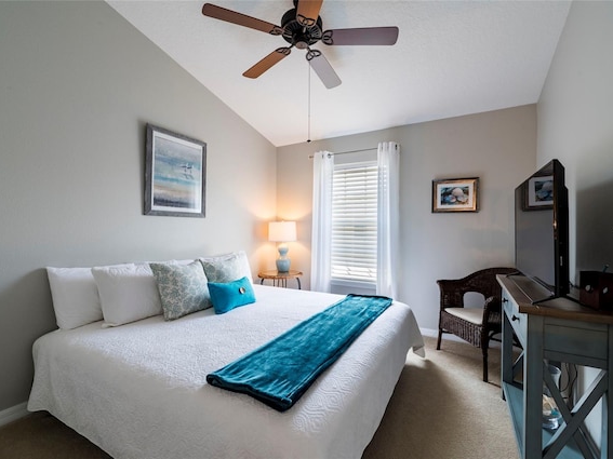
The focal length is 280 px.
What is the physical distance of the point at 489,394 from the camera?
2143 millimetres

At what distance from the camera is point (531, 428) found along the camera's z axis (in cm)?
124

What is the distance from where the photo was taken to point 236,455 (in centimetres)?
98

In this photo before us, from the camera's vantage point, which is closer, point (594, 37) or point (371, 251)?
point (594, 37)

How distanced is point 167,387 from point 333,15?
2618mm

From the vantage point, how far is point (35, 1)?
6.32 ft

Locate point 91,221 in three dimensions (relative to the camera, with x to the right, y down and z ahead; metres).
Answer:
(-1.72, -0.06, 2.25)

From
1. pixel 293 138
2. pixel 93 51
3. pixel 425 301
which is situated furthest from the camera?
pixel 293 138

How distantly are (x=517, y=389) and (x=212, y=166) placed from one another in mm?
3525

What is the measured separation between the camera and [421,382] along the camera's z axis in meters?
2.31

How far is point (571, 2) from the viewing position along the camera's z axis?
180 cm

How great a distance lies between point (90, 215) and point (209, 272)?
1.03 m

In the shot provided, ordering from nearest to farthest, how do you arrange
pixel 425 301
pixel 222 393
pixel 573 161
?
pixel 222 393 < pixel 573 161 < pixel 425 301

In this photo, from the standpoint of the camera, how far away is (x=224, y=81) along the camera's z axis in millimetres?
3063

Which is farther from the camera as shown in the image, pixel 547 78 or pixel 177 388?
pixel 547 78

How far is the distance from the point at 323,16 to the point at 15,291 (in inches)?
115

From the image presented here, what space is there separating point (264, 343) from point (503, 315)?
72.5 inches

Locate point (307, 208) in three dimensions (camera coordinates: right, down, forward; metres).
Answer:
(0.02, -0.31, 4.14)

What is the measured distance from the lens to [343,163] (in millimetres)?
3838

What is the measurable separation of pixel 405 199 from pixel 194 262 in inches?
98.6

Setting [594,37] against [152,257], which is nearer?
[594,37]

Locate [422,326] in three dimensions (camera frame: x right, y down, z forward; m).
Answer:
(1.39, 1.17, 3.35)

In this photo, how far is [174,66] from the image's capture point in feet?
9.30
